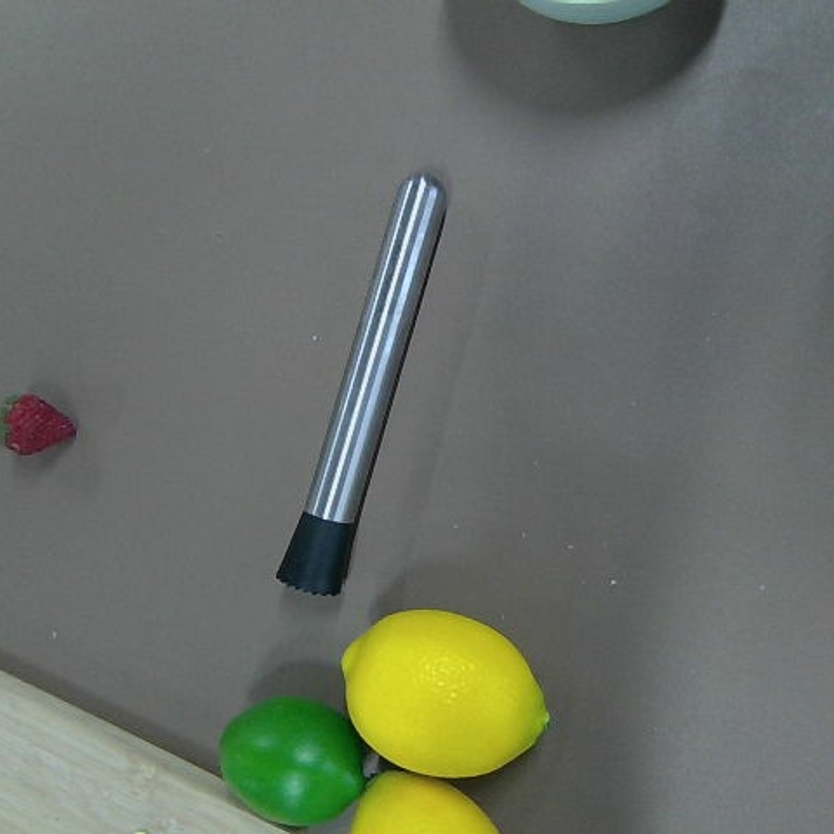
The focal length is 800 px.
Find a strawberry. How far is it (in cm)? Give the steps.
Pixel: (30, 424)
Endpoints: (25, 394), (43, 449)
Apparent size = sqrt((43 - 25)^2 + (449 - 394)^2) = 58 px
True size ≈ 3.0 cm
Distance = focal length * true size / apparent size = 800 * 3.0 / 58 = 41.4 cm
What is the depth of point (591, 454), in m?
0.376
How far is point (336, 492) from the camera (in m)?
0.382
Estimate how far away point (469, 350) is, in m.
0.393
